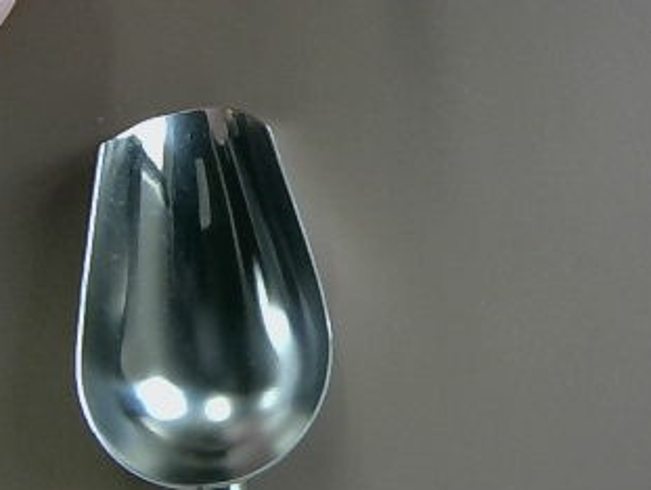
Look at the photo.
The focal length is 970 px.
[INFO] point [415, 88] to point [256, 176] dist (centimeters): 7
[INFO] point [352, 310] camera distance (centimeters): 40
[INFO] point [400, 181] z distance from camera (centimeters): 40
[INFO] point [151, 250] range from camera (centimeters): 39
